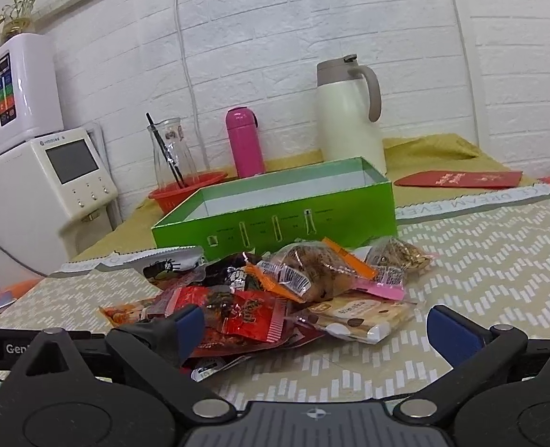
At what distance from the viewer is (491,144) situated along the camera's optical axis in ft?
2.361

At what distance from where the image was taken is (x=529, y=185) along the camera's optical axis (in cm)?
42.8

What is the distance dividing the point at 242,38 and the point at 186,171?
33.6 centimetres

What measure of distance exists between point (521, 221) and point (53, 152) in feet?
2.963

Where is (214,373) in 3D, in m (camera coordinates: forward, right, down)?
(0.234, -0.045, 0.106)

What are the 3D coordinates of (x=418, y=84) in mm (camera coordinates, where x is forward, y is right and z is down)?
(714, 320, -318)

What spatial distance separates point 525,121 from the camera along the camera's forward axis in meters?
0.683

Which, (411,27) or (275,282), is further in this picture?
(411,27)

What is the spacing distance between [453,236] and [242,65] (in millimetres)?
628

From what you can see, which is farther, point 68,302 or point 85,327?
point 68,302

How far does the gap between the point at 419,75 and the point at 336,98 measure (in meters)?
0.232

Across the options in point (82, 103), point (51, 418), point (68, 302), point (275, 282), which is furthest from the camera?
point (82, 103)

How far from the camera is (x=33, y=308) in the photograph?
0.421 meters

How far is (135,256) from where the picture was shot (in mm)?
542

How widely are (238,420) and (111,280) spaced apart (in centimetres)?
47.0

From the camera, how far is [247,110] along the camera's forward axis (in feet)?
2.397

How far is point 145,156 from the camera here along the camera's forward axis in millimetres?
870

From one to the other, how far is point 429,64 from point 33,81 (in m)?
0.953

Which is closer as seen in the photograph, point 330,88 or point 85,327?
point 85,327

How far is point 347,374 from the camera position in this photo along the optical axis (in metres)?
0.205

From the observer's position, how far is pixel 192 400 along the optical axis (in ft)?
0.200

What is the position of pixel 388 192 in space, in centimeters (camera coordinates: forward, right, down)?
(35.3, 11.7, -3.3)

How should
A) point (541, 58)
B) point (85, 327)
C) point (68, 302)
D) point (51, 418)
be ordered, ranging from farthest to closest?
point (541, 58) > point (68, 302) > point (85, 327) > point (51, 418)
